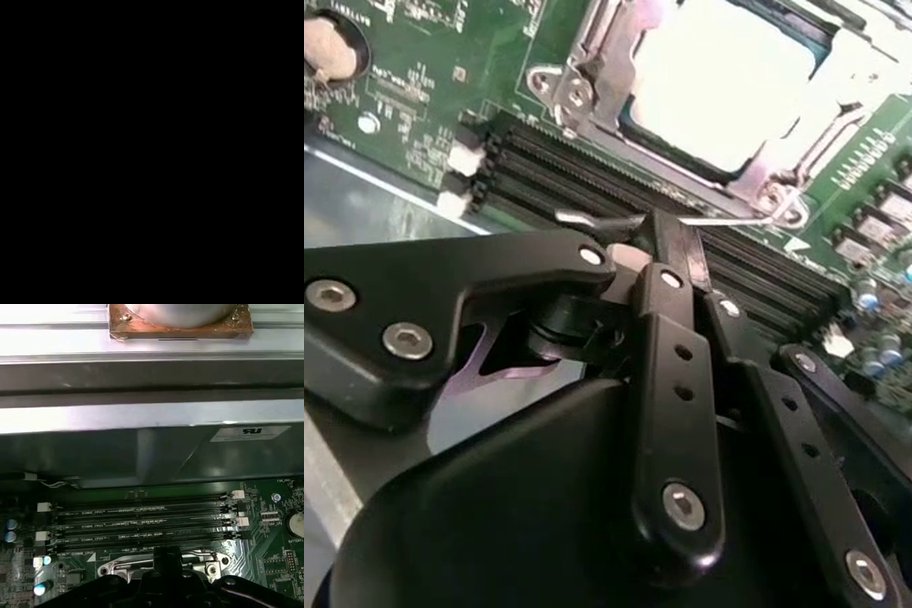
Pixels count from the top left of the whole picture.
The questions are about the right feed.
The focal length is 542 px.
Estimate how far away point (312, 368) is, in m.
0.07
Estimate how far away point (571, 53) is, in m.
0.16
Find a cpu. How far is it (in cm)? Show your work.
Location: (726, 68)
Edge pixels: (647, 38), (788, 125)
Apparent span = sqrt((788 - 647)^2 + (125 - 38)^2) = 166 px
True span: about 4.7 cm
Depth = focal length * true span / apparent span = 542 * 4.7 / 166 = 15.3 cm
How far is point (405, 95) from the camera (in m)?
0.18
